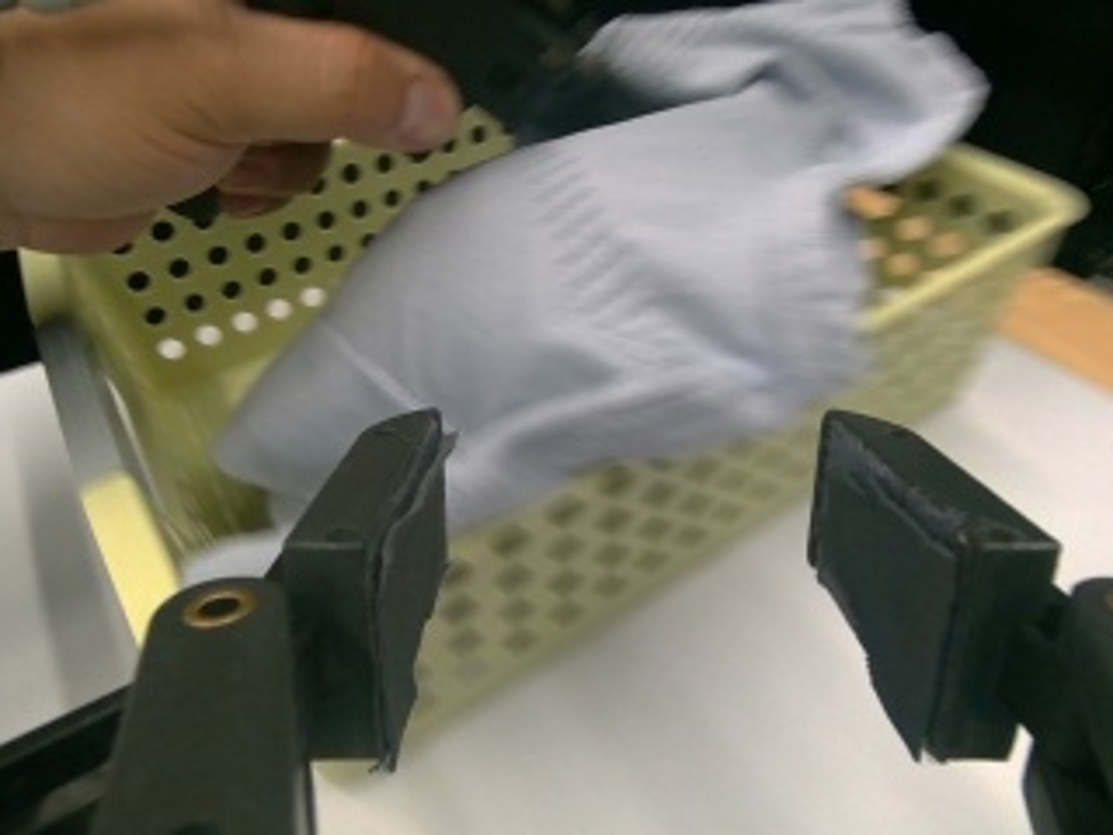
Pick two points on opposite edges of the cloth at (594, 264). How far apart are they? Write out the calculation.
Physical span ~ 8.2 cm
Edge pixels: (498, 160), (749, 430)
Apparent span = sqrt((749 - 498)**2 + (430 - 160)**2) = 369 px
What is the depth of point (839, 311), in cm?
15.1
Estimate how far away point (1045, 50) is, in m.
1.153
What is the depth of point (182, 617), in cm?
6.3
